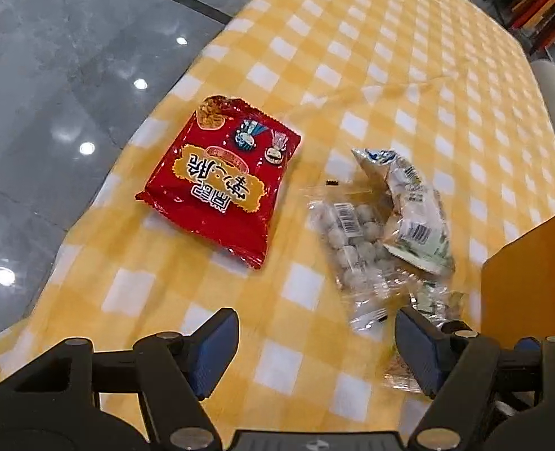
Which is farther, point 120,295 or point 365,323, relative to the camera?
point 365,323

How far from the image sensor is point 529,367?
0.081m

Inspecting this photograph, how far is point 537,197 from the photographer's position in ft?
1.649

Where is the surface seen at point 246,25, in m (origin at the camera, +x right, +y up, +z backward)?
(-0.036, 0.211, -0.410)

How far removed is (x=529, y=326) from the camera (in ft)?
0.925

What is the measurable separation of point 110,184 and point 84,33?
0.801 meters

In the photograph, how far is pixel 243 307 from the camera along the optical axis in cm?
26.1

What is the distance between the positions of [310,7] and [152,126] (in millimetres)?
307

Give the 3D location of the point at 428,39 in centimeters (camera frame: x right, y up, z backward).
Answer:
(24.1, 30.4, -60.2)

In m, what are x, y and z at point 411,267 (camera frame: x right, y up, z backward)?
(0.101, -0.032, -0.305)

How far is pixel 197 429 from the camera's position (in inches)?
2.53

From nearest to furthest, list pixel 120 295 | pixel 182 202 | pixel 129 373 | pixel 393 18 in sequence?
pixel 129 373 < pixel 120 295 < pixel 182 202 < pixel 393 18

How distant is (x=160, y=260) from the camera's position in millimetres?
252

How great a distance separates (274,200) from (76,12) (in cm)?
92.4

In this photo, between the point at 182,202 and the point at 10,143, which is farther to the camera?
the point at 10,143

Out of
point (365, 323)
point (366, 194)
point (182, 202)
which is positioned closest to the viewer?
point (182, 202)

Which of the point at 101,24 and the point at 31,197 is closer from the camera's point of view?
the point at 31,197

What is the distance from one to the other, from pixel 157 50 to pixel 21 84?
0.340 metres

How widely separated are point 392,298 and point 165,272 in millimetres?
161

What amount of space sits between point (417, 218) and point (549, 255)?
0.126 m

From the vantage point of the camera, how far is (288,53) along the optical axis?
41.5 centimetres

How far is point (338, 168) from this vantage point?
0.359 m

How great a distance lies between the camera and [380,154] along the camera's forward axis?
1.048ft
